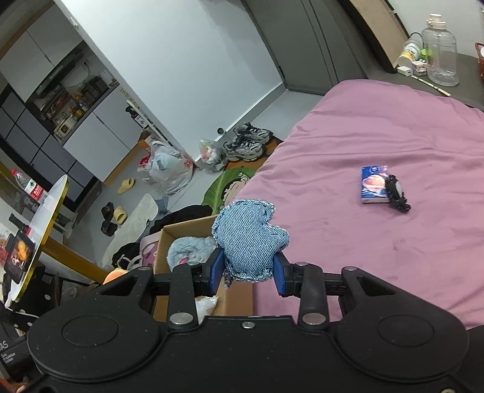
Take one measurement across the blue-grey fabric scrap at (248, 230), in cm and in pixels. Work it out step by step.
Actual size ≈ 5.3 cm
Opposite edges: (241, 200), (262, 281)
Size in the image = √((262 − 241)² + (281 − 200)²) = 84 px
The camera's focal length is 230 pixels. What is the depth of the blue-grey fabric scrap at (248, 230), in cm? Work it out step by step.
Depth = focal length × actual size ÷ size in the image = 230 × 5.3 ÷ 84 = 14.5 cm
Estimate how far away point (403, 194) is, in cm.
31.9
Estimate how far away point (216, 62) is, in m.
1.182
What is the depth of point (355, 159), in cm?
39.9
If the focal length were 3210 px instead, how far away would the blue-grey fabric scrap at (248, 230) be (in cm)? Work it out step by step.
Depth = focal length × actual size ÷ size in the image = 3210 × 5.3 ÷ 84 = 202.5 cm
